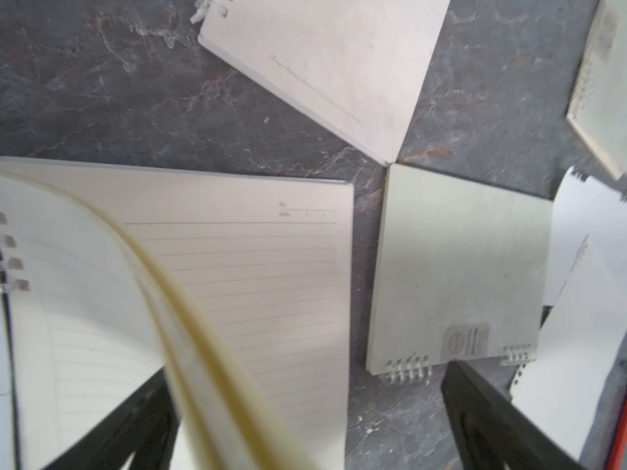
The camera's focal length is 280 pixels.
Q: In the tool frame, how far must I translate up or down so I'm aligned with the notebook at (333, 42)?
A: 0.104 m up
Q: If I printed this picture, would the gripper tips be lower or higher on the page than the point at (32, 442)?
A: higher
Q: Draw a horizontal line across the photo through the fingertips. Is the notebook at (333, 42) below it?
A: no
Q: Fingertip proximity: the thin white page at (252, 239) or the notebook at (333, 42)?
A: the thin white page
